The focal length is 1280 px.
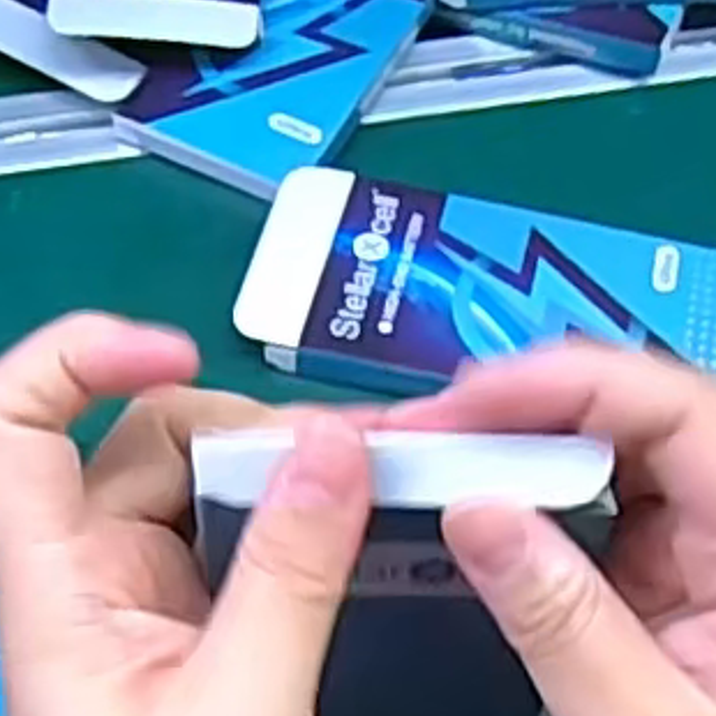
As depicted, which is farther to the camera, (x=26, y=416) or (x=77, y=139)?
(x=77, y=139)

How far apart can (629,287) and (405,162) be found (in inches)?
4.18

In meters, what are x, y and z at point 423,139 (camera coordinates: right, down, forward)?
(0.024, -0.081, 0.489)

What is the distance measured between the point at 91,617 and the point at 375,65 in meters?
0.307

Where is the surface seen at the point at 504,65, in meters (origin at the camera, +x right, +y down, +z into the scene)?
(0.056, -0.113, 0.511)

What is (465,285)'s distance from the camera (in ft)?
1.374

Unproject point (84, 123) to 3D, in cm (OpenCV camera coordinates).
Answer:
(-10.2, -8.7, 47.7)

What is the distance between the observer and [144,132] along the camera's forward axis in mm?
464

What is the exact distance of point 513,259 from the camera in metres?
0.425

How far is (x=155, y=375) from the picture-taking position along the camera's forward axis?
0.737ft

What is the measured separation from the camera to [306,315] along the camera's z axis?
16.17 inches

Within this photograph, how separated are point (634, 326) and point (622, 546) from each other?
16.4cm

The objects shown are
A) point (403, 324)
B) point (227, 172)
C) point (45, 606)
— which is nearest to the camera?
point (45, 606)

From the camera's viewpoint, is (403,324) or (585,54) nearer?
(403,324)

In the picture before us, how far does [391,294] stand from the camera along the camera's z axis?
41.5cm

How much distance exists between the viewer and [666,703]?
0.225 m

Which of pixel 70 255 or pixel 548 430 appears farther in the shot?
pixel 70 255

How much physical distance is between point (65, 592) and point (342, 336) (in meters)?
0.204

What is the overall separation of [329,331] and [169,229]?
8.0 cm

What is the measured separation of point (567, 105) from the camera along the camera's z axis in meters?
0.501

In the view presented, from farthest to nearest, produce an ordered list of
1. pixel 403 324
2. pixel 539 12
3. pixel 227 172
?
1. pixel 539 12
2. pixel 227 172
3. pixel 403 324

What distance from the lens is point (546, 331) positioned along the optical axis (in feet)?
1.346

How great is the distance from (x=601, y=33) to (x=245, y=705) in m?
0.354
